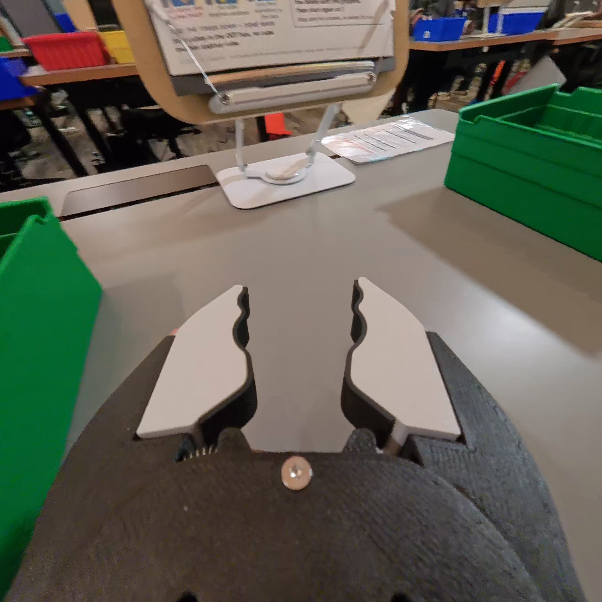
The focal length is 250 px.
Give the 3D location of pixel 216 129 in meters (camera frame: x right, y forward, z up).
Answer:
(-1.041, 3.124, 2.116)

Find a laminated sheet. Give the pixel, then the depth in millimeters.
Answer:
(384, 140), 578 millimeters

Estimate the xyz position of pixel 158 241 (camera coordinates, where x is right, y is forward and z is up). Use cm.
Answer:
(-19.7, 35.0, 8.3)

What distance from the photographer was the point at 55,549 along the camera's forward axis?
1.72 inches

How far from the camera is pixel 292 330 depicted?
24.4cm

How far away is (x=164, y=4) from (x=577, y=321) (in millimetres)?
498

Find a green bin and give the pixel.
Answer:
(42, 325)

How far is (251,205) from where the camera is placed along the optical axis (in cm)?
40.0

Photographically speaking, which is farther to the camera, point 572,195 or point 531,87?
point 531,87

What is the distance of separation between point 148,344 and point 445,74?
2959mm

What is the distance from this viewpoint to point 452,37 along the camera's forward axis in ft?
5.811

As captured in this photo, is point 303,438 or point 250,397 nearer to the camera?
point 250,397

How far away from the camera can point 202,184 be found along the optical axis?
18.30 inches

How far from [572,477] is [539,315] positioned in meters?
0.140

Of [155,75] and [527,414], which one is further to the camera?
[155,75]

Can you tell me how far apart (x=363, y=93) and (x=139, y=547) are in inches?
18.12

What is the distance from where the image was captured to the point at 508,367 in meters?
0.210

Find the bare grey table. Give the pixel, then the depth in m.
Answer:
(309,247), 0.328 m

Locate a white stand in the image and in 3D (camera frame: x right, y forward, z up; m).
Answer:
[283, 182], at (-0.030, 0.440, 0.206)

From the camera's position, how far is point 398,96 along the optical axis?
213.4cm

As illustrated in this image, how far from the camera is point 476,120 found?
0.337 metres
